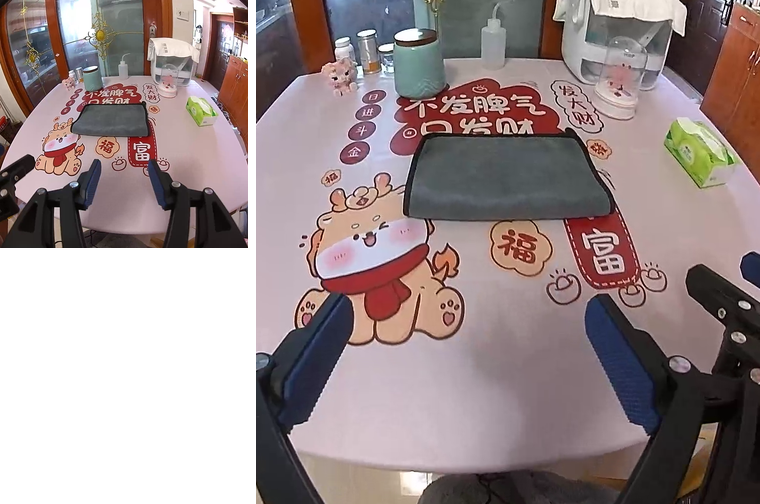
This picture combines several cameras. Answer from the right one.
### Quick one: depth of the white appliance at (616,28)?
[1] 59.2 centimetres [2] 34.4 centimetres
1

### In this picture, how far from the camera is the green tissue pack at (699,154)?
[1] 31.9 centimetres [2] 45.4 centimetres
2

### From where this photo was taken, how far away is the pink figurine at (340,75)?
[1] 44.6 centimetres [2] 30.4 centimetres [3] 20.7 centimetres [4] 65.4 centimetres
4

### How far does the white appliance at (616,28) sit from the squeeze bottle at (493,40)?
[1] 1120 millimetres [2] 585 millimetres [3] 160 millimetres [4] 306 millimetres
4

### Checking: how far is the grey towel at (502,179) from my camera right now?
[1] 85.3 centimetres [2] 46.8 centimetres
2

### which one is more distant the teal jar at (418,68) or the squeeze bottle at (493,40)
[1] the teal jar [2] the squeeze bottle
2

